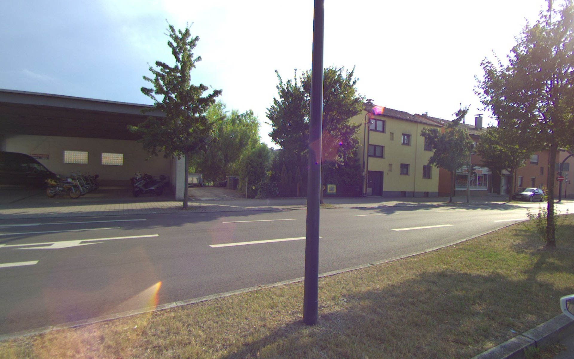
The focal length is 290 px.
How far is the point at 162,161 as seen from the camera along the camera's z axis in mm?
34338

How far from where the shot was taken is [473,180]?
35.1 m

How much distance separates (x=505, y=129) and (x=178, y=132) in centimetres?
1267

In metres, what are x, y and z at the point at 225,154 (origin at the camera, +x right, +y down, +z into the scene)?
(-6.02, -2.44, 27.89)

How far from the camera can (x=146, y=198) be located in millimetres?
16802

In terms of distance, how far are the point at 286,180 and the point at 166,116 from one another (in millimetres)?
10540

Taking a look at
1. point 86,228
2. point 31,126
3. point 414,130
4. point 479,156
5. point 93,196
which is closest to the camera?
point 86,228

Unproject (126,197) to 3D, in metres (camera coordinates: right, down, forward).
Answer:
(-9.17, 0.85, 16.53)

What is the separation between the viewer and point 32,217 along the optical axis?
10.1 m

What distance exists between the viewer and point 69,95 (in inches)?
572

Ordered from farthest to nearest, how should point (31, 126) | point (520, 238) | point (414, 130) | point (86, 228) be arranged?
point (414, 130), point (31, 126), point (86, 228), point (520, 238)

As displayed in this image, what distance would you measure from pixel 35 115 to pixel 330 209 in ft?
69.8

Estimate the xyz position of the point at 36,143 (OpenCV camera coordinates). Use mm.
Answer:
(-25197, -3680, 29387)

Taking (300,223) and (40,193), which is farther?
(40,193)

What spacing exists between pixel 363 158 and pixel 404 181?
5.87 metres

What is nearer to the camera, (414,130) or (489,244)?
(489,244)

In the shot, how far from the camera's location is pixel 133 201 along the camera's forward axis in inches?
608

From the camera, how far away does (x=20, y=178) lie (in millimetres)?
22066

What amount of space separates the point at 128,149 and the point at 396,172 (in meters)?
28.6

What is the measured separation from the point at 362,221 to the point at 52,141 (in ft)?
109

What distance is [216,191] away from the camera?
21.1m

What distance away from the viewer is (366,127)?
25353 millimetres

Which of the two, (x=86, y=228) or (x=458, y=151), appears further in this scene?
(x=458, y=151)
